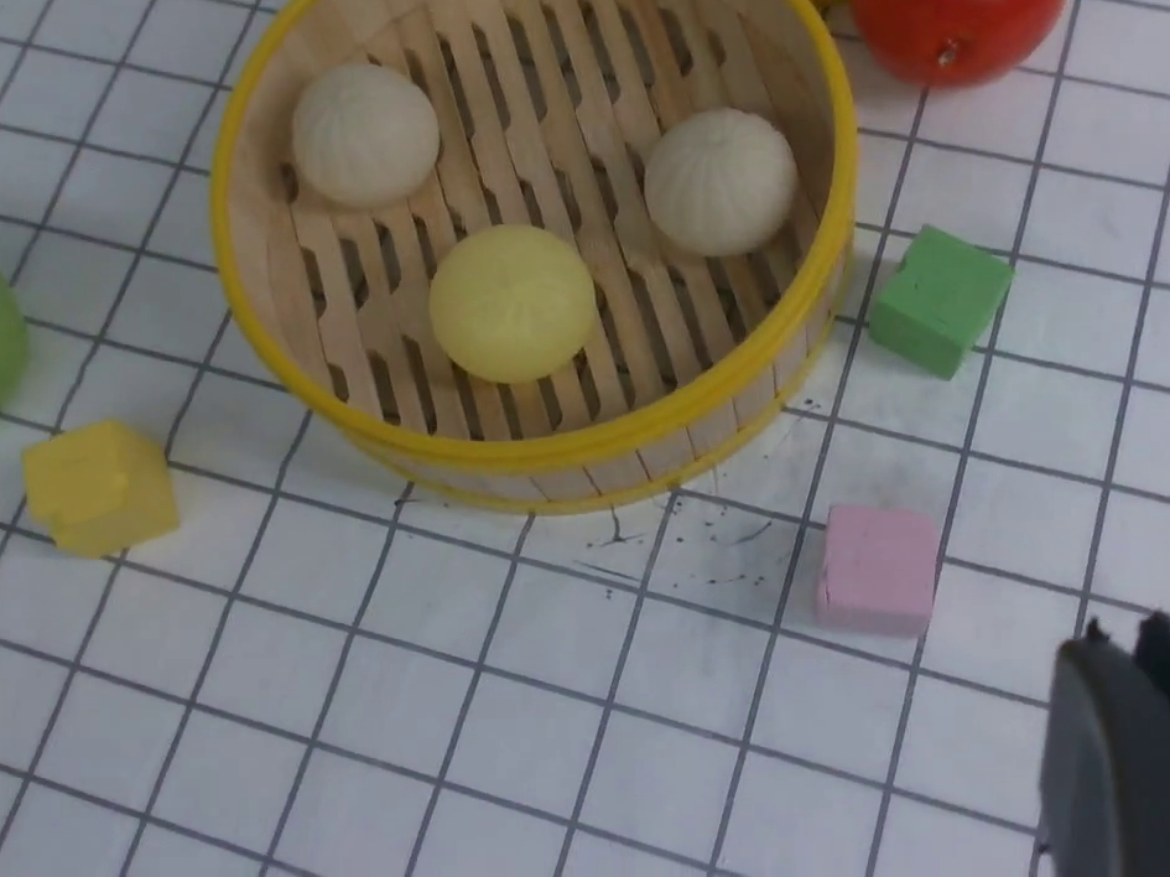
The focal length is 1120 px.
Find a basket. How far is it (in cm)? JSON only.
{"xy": [559, 69], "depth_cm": 43.6}
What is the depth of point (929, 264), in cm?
38.7
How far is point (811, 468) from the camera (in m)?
0.405
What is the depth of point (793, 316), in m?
0.355
